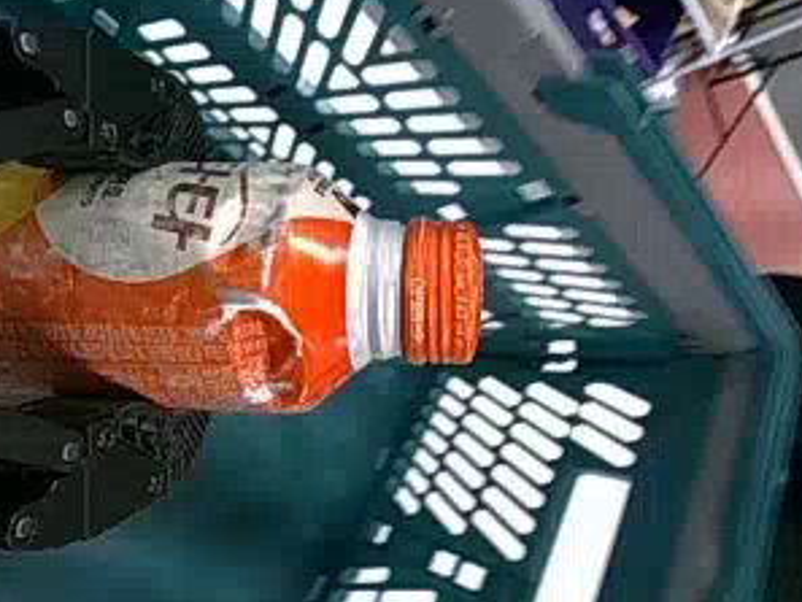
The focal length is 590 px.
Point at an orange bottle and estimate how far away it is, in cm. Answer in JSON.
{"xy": [201, 284], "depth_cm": 13.3}
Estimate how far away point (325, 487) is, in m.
0.386
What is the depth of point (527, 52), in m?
0.189
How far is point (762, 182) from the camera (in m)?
3.047
